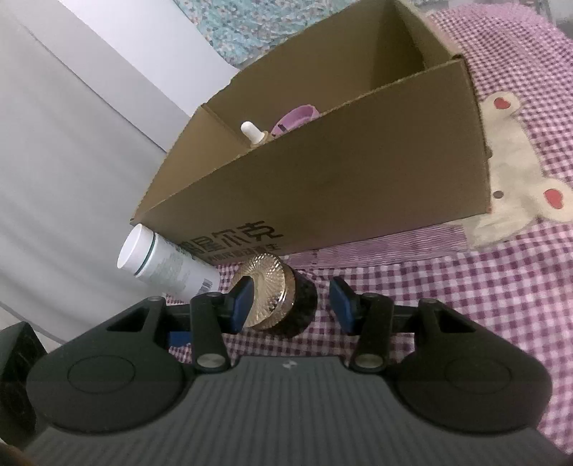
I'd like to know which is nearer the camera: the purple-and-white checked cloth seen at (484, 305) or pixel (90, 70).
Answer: I'd say the purple-and-white checked cloth seen at (484, 305).
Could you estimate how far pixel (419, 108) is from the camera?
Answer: The camera is 10.6 centimeters from pixel (419, 108).
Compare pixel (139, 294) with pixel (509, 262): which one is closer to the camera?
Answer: The closer one is pixel (509, 262).
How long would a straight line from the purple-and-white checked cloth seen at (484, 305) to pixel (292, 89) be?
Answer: It comes to 33.9 centimeters.
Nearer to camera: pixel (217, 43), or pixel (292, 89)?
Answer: The nearer one is pixel (292, 89).
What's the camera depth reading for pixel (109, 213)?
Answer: Approximately 104.4 centimeters.
